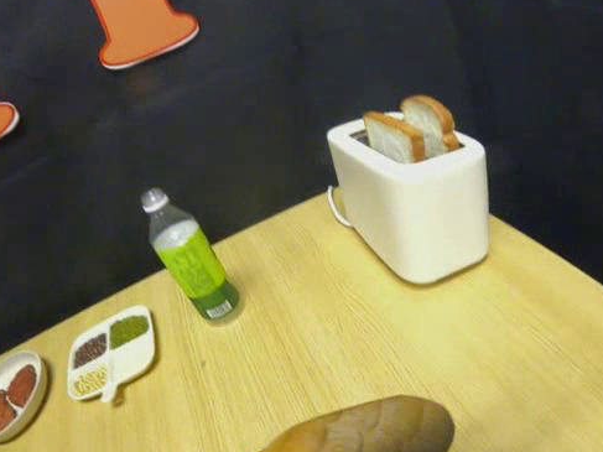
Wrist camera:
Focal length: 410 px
<question>Say how far the spot at (533, 420) is from the spot at (560, 146).
A) 59.7 centimeters
B) 35.5 centimeters
C) 100.6 centimeters</question>
<answer>A) 59.7 centimeters</answer>
<question>The table at (483, 347) is it farther from camera than the spot at (560, 146)?
A) Yes
B) No</question>
<answer>B) No</answer>
<question>Compute the depth of the spot at (570, 401) in camera coordinates.
A) 12.2 centimeters
B) 26.0 centimeters</question>
<answer>B) 26.0 centimeters</answer>
<question>How far are the spot at (53, 20) and the table at (483, 347) from each other?
A) 175.7 centimeters
B) 80.3 centimeters
C) 384.8 centimeters
D) 842.4 centimeters</question>
<answer>B) 80.3 centimeters</answer>
<question>For this image, determine the depth of the spot at (533, 420).
A) 26.1 centimeters
B) 15.5 centimeters</question>
<answer>A) 26.1 centimeters</answer>
